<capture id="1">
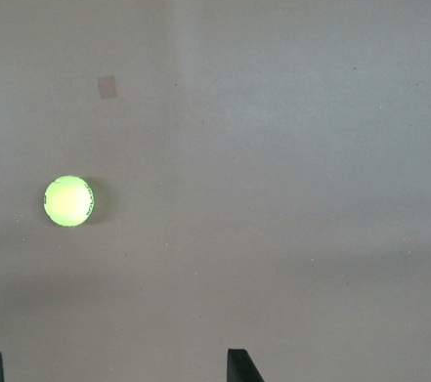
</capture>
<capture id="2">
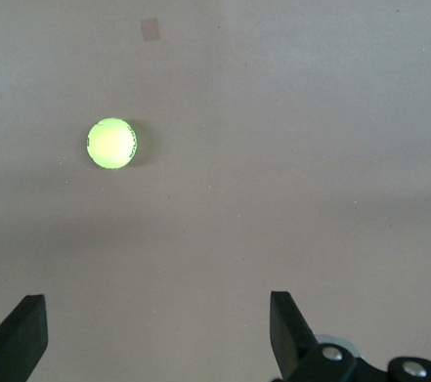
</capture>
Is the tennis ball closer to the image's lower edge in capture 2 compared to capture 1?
No
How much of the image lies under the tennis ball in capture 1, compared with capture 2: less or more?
Less
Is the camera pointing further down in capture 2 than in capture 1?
Yes
